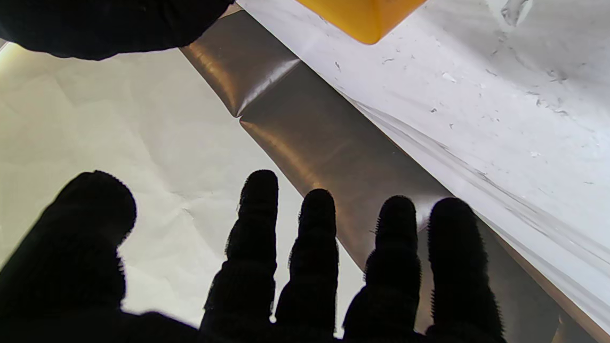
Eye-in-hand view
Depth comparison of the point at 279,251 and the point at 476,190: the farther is the point at 279,251.
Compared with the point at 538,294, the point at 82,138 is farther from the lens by 0.207 meters.
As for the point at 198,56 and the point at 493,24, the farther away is the point at 198,56.
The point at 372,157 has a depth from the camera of 0.521 meters.
